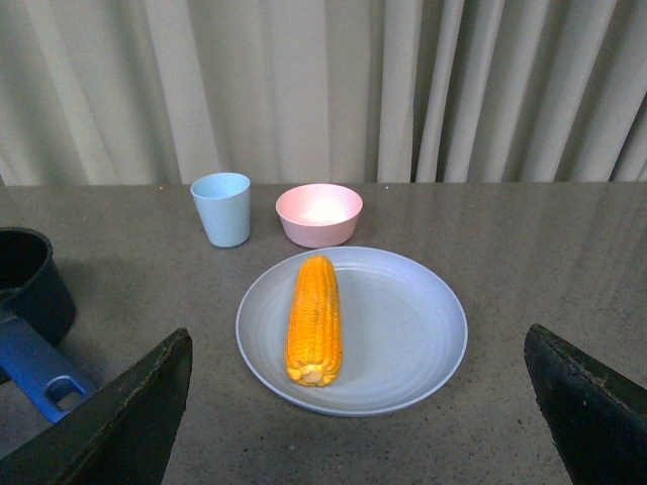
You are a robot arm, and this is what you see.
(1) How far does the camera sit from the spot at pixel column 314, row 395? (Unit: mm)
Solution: about 343 mm
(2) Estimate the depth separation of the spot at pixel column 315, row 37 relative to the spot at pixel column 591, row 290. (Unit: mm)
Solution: about 100 mm
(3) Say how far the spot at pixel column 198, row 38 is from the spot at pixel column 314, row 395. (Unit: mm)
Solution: about 515 mm
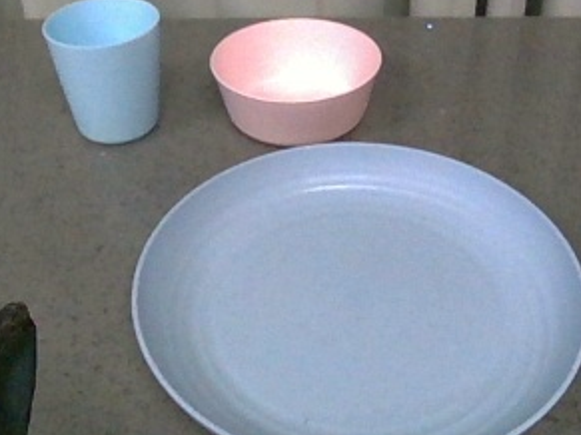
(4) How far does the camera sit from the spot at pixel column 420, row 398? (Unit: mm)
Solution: about 370 mm
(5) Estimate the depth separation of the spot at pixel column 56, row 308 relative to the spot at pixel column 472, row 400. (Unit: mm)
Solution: about 58 mm
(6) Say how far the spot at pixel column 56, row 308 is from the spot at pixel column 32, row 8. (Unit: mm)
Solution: about 378 mm
